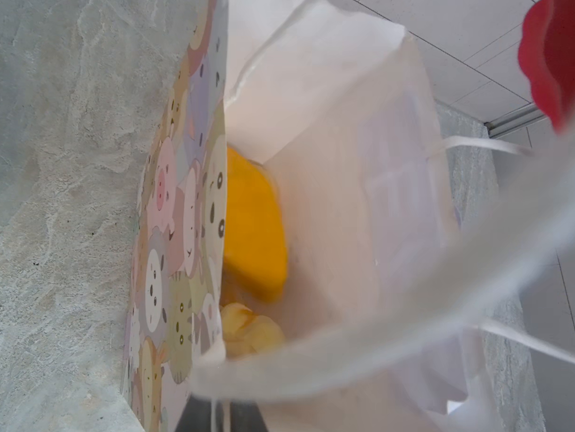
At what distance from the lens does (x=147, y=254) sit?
0.728 feet

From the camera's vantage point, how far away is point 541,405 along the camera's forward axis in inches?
29.70

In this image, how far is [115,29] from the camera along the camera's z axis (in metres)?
0.36

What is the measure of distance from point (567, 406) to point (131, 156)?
90.1cm

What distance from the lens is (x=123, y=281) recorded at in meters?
0.31

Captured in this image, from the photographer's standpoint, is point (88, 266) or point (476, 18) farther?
point (476, 18)

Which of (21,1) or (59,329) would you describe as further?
(21,1)

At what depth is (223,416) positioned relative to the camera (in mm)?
76

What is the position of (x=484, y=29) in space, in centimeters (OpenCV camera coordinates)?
(34.2, -31.1, 64.2)

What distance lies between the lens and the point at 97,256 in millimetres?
296

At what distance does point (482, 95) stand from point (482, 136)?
9.1cm

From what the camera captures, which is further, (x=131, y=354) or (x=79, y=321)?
(x=79, y=321)

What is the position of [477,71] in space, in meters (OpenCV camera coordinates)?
(0.377, -0.277, 0.734)

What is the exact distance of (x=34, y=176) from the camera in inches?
10.82

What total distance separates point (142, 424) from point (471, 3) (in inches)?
28.43

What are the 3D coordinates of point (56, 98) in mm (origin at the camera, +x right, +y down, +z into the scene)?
(-252, -120, 302)

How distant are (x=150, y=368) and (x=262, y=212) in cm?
15.4

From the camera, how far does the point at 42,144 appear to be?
285 mm

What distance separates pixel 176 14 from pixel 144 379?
1.415 feet

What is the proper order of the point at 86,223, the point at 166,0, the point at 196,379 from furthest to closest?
the point at 166,0 > the point at 86,223 > the point at 196,379

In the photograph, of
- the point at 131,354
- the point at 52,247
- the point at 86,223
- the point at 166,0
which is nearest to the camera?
the point at 131,354

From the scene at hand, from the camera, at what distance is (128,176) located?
0.33 metres

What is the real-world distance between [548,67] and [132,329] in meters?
0.29
